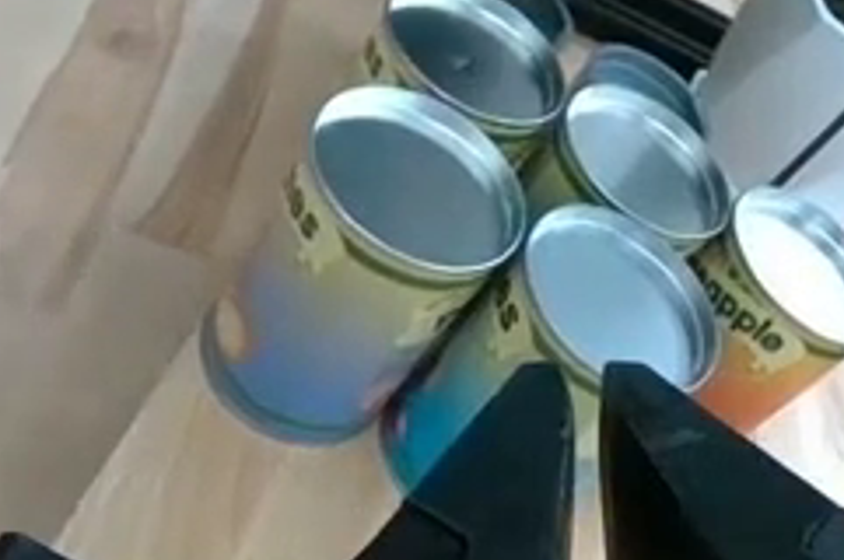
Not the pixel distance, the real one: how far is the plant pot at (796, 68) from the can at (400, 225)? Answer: 320 millimeters
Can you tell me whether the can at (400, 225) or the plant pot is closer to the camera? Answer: The can
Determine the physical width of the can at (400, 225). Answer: 56 millimeters
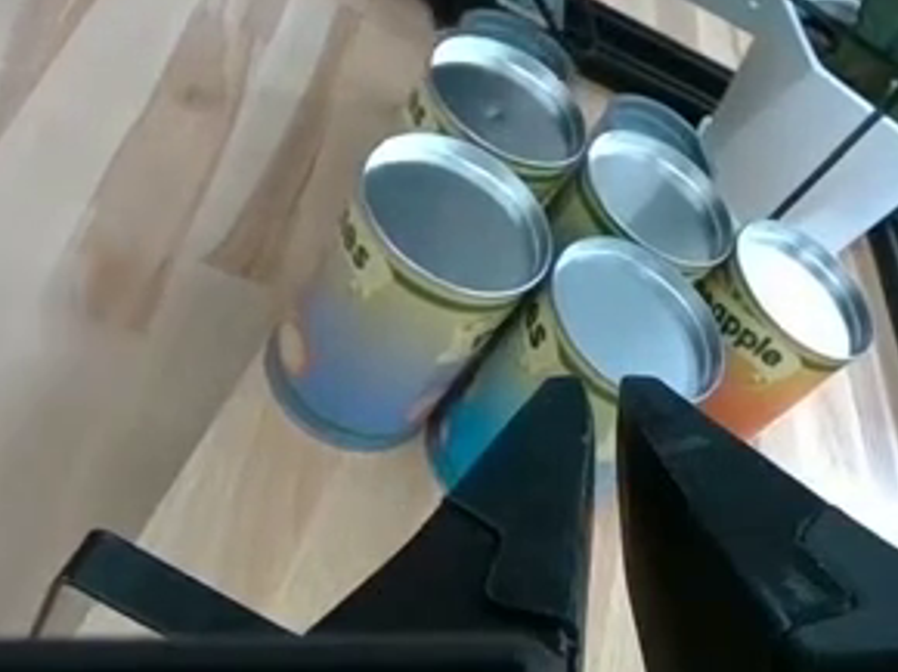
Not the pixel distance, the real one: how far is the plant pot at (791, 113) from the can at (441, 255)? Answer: 321 millimeters
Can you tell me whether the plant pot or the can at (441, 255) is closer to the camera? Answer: The can
